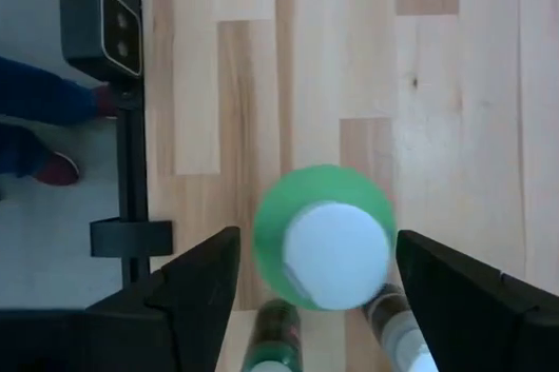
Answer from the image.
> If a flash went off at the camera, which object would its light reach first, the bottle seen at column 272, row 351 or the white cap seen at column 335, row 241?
the white cap
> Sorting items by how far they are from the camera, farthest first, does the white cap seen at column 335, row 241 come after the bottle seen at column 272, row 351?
yes
